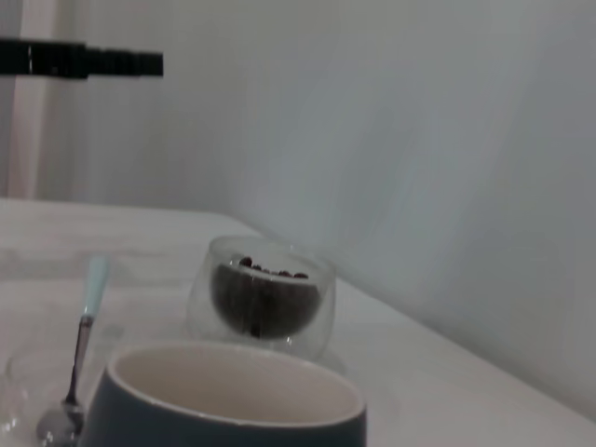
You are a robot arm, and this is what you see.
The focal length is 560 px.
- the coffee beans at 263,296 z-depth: 35.6 cm
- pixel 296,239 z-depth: 71.0 cm
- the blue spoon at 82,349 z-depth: 32.4 cm
